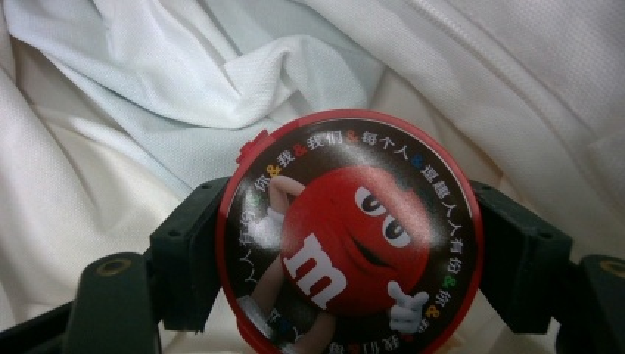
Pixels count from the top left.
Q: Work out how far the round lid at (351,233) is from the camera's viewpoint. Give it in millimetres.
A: The round lid at (351,233) sits about 65 mm away.
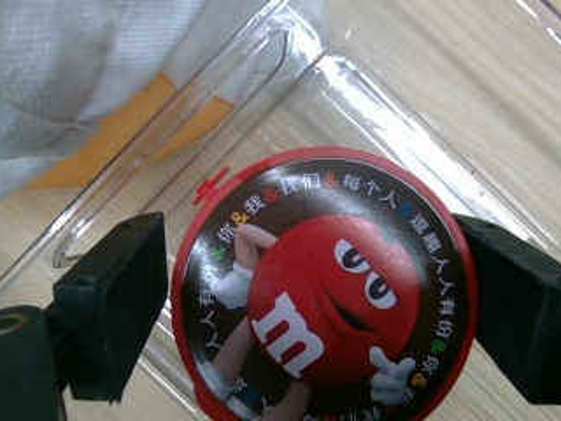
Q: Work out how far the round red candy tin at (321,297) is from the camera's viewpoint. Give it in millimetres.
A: The round red candy tin at (321,297) sits about 68 mm away.
